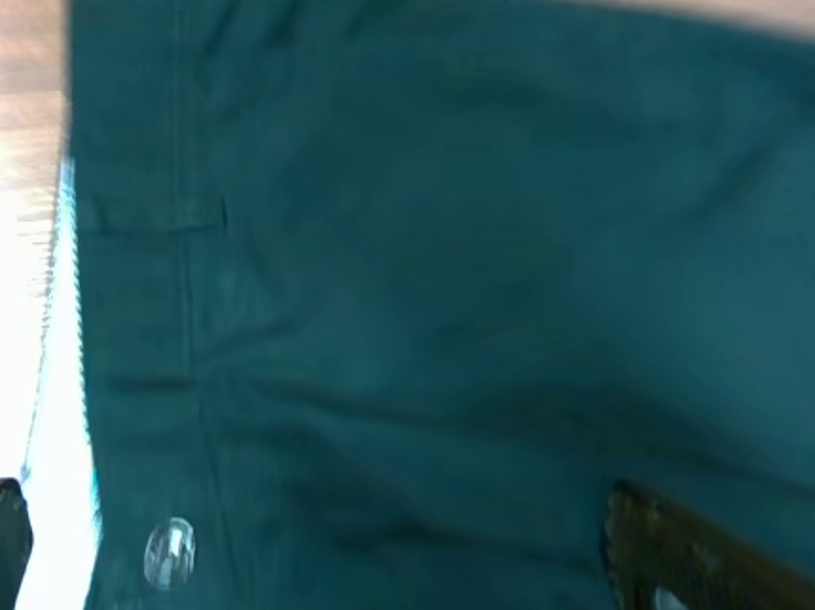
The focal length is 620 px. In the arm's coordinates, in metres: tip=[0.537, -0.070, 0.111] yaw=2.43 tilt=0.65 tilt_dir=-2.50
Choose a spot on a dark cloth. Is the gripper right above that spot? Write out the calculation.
Dark cloth: pixel (503, 232)
Going straight down, the gripper lands at: (261, 453)
Offset right in the picture: about 0.093 m
Offset up in the picture: about 0.084 m
Picture right, in the arm's axes = (cos(yaw), sin(yaw)) = (cos(2.43), sin(2.43)) = (-0.757, 0.653)
Picture up, in the arm's axes = (-sin(yaw), cos(yaw)) = (-0.653, -0.757)
Move = offset right * picture right + offset up * picture up = 0.093 * (-0.757, 0.653) + 0.084 * (-0.653, -0.757) = (-0.125, -0.003) m
New position = tip + move = (0.537, -0.070) + (-0.125, -0.003) = (0.412, -0.073) m
Length of the move = sqrt((-0.125)^2 + (-0.003)^2) = 0.125 m
Lined up (within 0.02 m)? 0.125 >= 0.02, so no
